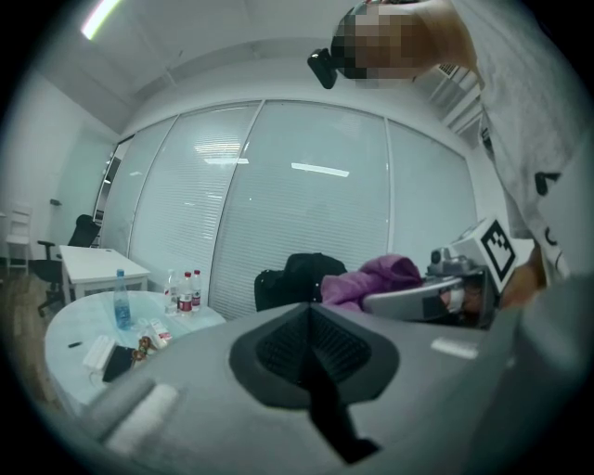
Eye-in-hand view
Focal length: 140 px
Pixel <366, 202> appears at a camera distance of 878mm.
Between pixel <383, 285> and pixel <323, 217>, the distance is 764mm.
By my estimate, pixel <323, 217> is 870mm from the camera.
Between pixel <212, 186> and pixel <383, 285>, the object deeper in the scene is pixel <212, 186>.
From the lens, pixel <399, 231> is about 852mm away.
Measured from the camera, pixel <355, 268> sits behind pixel <286, 286> by 227mm.
Measured point to point, pixel <355, 268> and pixel <286, 286> are 462mm apart.
